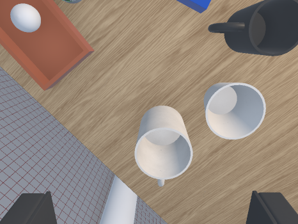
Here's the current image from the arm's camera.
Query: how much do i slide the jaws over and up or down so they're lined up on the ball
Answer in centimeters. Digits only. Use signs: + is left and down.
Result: (17.9, -8.0)
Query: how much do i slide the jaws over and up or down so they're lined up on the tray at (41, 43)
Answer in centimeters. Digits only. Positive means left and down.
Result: (18.1, -4.2)
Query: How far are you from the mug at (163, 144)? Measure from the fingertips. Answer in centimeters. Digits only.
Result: 32.4
